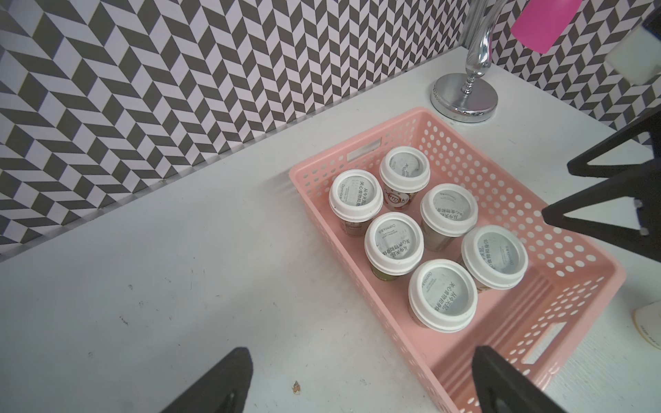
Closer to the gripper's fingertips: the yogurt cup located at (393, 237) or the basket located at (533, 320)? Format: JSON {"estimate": "yogurt cup"}
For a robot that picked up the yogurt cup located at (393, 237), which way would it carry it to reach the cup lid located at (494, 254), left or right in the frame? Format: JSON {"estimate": "right"}
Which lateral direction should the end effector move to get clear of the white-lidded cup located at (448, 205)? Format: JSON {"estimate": "left"}
